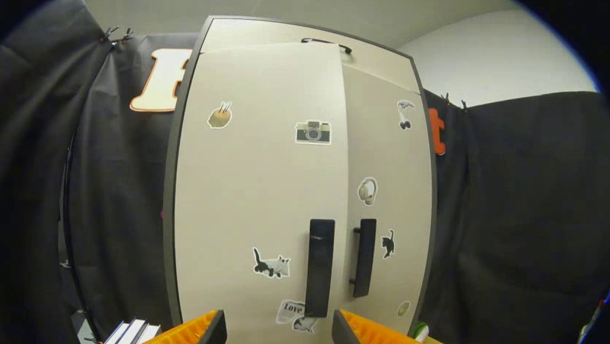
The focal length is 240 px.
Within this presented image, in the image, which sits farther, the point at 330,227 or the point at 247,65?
the point at 247,65

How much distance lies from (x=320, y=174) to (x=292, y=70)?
19.0cm

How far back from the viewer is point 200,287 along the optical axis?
28.5 cm

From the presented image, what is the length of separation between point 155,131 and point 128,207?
0.27m

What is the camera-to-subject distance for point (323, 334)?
0.27 metres

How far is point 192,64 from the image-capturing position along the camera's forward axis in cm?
35.7

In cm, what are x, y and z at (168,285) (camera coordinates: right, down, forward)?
(-21.3, 19.5, 28.0)

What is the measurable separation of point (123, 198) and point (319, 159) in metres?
0.61

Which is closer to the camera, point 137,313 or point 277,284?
point 277,284

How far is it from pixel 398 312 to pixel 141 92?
97.8 centimetres

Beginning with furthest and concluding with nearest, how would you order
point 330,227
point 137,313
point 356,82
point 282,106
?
1. point 137,313
2. point 356,82
3. point 282,106
4. point 330,227

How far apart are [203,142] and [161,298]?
633 millimetres

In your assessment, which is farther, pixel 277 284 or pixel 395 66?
pixel 395 66

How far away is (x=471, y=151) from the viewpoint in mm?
1069

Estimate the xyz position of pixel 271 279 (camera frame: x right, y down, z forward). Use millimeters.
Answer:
(-44, 168, 290)

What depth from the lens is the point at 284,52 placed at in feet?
1.14

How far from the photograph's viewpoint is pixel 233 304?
28.1cm

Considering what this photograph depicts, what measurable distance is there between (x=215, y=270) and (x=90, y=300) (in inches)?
24.57

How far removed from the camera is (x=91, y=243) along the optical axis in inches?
17.78

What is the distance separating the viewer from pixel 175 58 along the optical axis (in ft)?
2.09

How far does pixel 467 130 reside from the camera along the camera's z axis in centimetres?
109.9

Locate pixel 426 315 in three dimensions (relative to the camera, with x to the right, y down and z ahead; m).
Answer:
(0.693, 0.823, 0.917)

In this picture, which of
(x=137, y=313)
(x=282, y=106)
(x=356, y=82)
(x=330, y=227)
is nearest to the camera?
(x=330, y=227)
